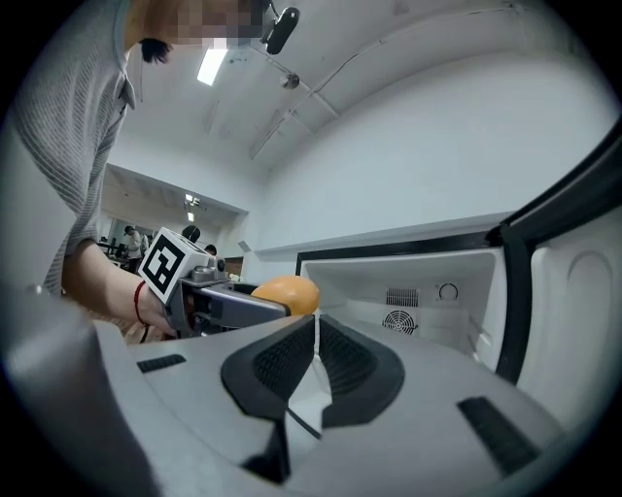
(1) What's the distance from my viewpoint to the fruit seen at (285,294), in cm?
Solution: approximately 14.6 centimeters
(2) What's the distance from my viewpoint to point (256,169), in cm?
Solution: approximately 233.3 centimeters
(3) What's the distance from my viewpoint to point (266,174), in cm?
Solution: approximately 247.7 centimeters
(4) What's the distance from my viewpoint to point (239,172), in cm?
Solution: approximately 212.8 centimeters
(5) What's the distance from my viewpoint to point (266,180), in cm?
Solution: approximately 247.2 centimeters
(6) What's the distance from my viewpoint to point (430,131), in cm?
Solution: approximately 66.6 centimeters
